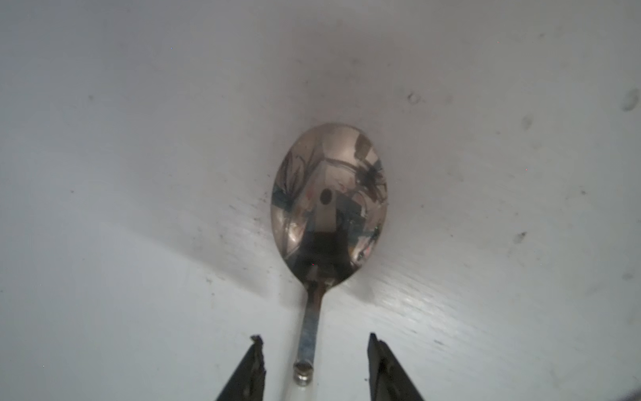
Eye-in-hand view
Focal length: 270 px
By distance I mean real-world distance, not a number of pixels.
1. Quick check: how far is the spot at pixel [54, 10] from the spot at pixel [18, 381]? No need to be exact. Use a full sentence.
The actual distance between the spot at pixel [54, 10] and the spot at pixel [18, 381] is close to 17 centimeters.
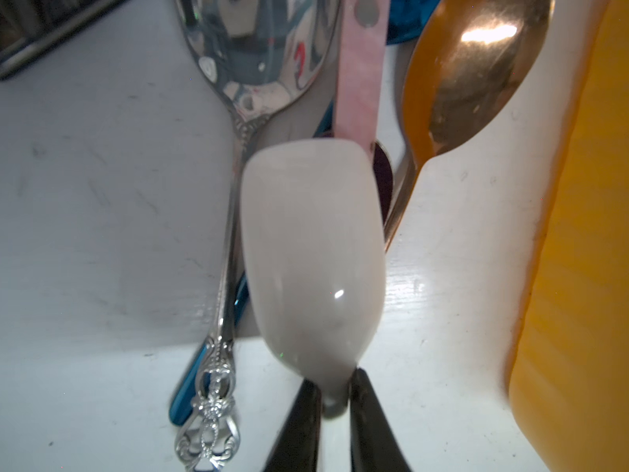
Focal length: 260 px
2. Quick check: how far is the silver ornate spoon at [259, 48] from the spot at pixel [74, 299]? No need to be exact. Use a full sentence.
The actual distance between the silver ornate spoon at [259, 48] and the spot at pixel [74, 299] is close to 10 centimeters.
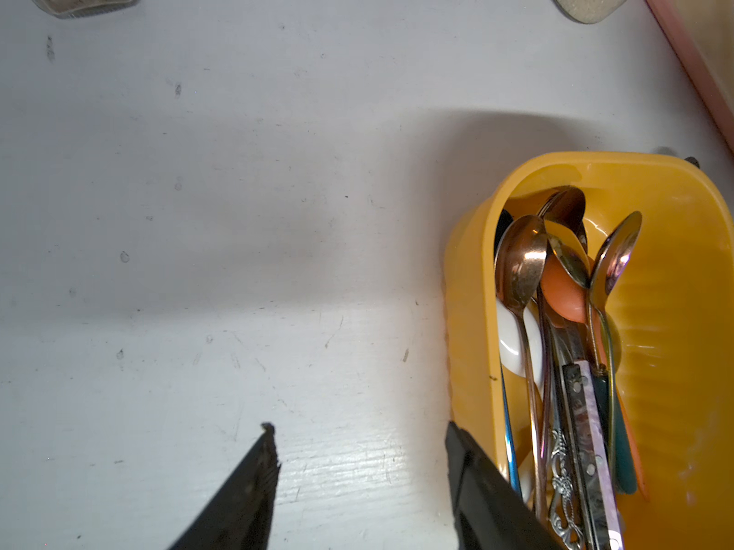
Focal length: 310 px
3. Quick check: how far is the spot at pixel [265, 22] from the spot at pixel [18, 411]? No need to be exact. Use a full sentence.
The actual distance between the spot at pixel [265, 22] and the spot at pixel [18, 411] is close to 24 centimeters.
